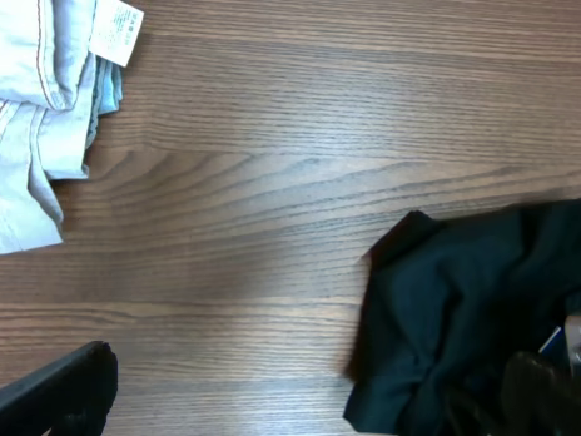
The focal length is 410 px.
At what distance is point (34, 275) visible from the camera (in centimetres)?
32.9

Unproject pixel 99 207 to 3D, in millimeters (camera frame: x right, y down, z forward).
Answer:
(-150, -8, 329)

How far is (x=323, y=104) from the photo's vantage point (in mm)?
339

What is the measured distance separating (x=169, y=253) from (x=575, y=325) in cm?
28.6

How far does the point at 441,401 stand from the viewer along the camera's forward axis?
0.327m

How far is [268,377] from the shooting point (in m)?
0.354

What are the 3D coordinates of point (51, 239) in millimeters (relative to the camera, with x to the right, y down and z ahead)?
(-160, 15, 282)

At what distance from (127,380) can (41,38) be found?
259 mm

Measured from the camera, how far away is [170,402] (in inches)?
13.68

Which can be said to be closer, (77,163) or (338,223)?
(77,163)

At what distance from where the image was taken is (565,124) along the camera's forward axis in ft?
1.186

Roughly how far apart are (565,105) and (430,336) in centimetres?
24.7

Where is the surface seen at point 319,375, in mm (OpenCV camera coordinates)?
(26, 139, 358)

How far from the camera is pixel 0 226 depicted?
273 mm

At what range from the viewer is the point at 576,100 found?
36.1 centimetres

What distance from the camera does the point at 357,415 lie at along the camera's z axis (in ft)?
1.076

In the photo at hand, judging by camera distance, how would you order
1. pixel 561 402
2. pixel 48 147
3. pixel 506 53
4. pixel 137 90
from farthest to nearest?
pixel 506 53, pixel 137 90, pixel 48 147, pixel 561 402

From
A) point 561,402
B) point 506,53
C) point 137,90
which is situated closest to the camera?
point 561,402

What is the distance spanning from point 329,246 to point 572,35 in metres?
0.294

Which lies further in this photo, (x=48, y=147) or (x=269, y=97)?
(x=269, y=97)

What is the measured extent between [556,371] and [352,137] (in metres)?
0.285

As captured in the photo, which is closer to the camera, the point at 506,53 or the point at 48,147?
the point at 48,147

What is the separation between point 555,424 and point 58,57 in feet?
0.949
